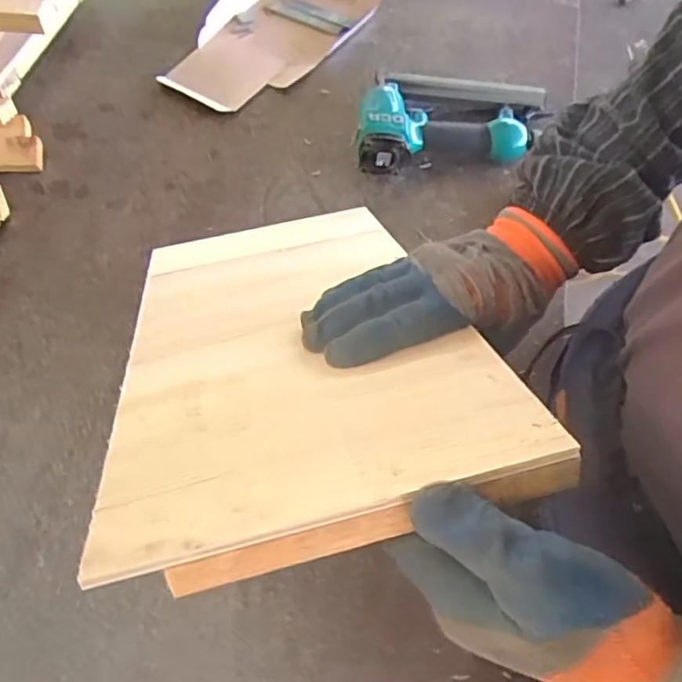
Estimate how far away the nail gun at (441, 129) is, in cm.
72.2
